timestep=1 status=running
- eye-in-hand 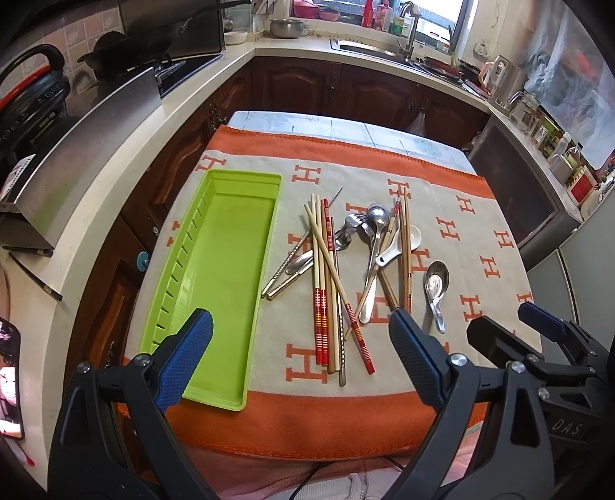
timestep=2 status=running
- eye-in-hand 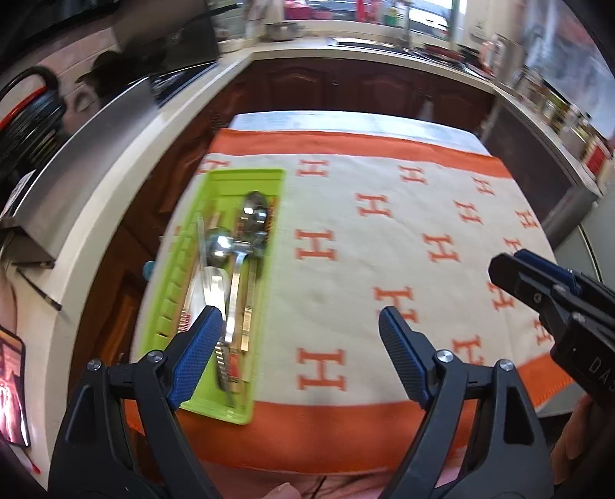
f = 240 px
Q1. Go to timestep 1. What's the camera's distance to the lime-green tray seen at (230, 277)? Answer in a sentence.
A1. From where the picture was taken, the lime-green tray seen at (230, 277) is about 0.280 meters away.

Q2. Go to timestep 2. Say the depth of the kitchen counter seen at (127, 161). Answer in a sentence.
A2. Relative to the camera, the kitchen counter seen at (127, 161) sits at a depth of 0.266 meters.

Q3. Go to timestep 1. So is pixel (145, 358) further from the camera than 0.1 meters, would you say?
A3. No

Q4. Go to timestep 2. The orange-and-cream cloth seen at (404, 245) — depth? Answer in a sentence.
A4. The camera depth at the orange-and-cream cloth seen at (404, 245) is 0.283 meters.

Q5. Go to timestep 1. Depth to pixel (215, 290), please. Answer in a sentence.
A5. The image puts pixel (215, 290) at a depth of 0.268 meters.

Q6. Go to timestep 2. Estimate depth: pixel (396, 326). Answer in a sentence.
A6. The distance between the lens and pixel (396, 326) is 0.094 meters.

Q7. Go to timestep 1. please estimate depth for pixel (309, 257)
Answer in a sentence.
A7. The depth of pixel (309, 257) is 0.302 meters.

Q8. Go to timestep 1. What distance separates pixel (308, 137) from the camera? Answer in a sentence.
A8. Pixel (308, 137) lies at roughly 0.453 meters from the camera.

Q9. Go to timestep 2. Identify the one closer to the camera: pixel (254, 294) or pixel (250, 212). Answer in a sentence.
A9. Comparing pixel (254, 294) and pixel (250, 212), the smaller distance from the camera belongs to pixel (254, 294).

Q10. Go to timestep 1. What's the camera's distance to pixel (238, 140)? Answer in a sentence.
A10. Pixel (238, 140) lies at roughly 0.426 meters from the camera.

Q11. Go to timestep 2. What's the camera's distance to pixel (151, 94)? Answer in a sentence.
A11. In camera coordinates, pixel (151, 94) has a depth of 0.316 meters.

